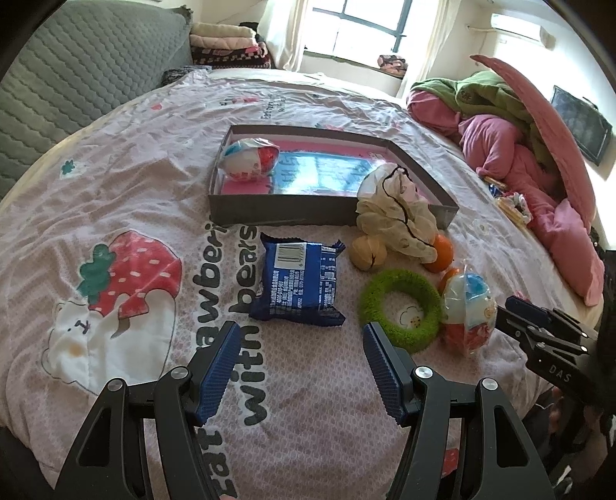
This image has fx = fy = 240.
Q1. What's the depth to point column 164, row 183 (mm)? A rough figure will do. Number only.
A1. 252

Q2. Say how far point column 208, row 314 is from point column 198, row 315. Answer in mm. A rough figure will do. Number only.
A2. 8

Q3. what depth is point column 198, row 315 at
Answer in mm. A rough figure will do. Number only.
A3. 157

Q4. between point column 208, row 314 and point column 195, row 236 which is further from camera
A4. point column 195, row 236

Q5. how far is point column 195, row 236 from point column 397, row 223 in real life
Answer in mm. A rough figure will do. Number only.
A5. 177

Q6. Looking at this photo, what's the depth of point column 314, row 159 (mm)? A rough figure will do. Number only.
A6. 340

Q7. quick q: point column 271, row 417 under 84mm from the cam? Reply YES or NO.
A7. NO.

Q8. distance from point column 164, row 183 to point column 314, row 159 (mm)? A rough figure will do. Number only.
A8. 219

